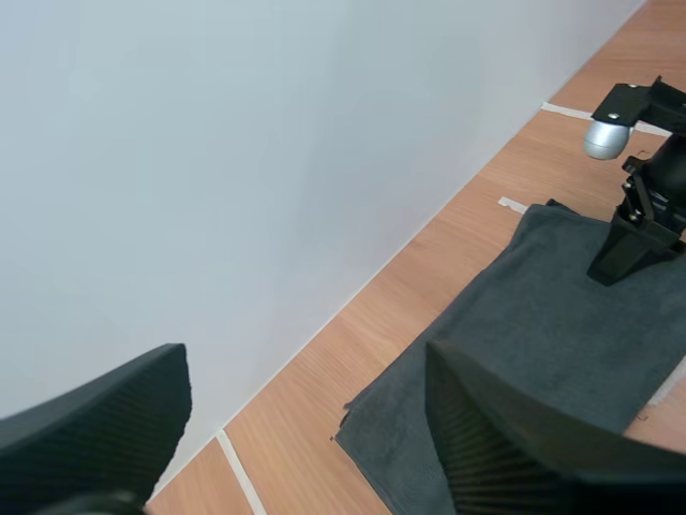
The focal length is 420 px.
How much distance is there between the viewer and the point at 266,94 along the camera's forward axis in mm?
342

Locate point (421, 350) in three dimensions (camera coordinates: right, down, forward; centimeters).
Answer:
(7.8, 10.6, 44.9)

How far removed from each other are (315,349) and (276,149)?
0.843 ft

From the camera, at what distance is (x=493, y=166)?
0.56m

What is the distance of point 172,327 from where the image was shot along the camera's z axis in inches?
15.64

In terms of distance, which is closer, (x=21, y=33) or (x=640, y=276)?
(x=21, y=33)

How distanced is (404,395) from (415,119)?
0.961ft

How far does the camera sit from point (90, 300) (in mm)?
336

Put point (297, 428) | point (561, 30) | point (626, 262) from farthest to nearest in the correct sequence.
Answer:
1. point (561, 30)
2. point (297, 428)
3. point (626, 262)

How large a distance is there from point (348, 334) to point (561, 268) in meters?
0.25

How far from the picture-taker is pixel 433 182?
524mm

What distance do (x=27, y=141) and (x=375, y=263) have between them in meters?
0.37

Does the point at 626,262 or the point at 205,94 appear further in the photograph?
the point at 626,262

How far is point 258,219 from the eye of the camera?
397mm

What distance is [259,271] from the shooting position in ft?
1.41

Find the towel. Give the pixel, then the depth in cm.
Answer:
(515, 323), 42.5 cm

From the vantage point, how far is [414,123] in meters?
0.46

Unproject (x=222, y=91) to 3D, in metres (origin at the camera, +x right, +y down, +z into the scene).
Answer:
(-0.097, -0.123, 0.319)
